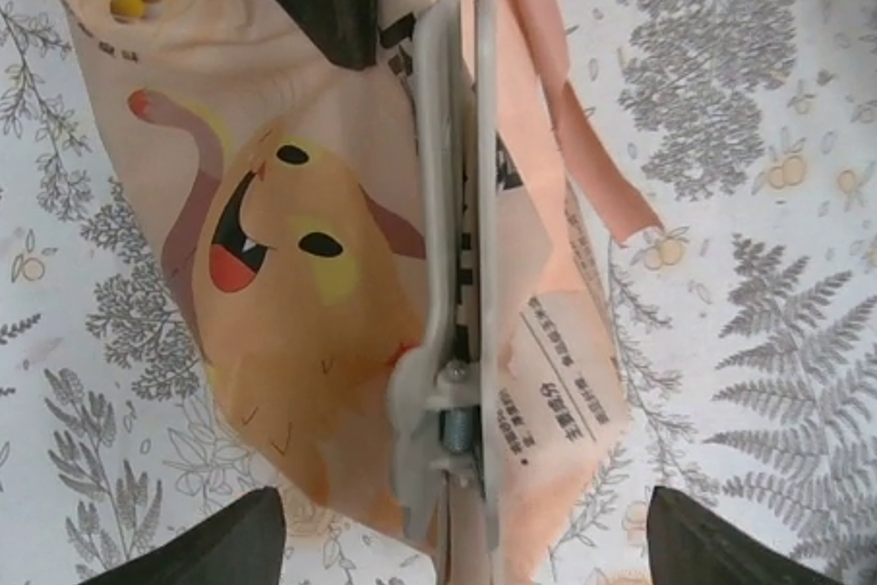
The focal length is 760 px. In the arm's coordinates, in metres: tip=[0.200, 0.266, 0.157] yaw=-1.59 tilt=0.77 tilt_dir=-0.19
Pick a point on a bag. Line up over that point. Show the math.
Bag: at (246, 64)
Spot straight below the gripper: (456, 490)
Gap right in the image ≈ -0.044 m
Gap up in the image ≈ 0.090 m
Image right, in the arm's axes = (cos(yaw), sin(yaw)) = (cos(-1.59), sin(-1.59)) = (-0.019, -1.000)
Image up, in the arm's axes = (-sin(yaw), cos(yaw)) = (1.000, -0.019)
Move = gap right × image right + gap up × image up = -0.044 × (-0.019, -1.000) + 0.090 × (1.000, -0.019) = (0.091, 0.042) m
New position = tip + move = (0.200, 0.266) + (0.091, 0.042) = (0.291, 0.308) m
Distance to move = √(0.091² + 0.042²) = 0.100 m
Already lined up (within 0.02 m)? 0.100 ≥ 0.02, so no
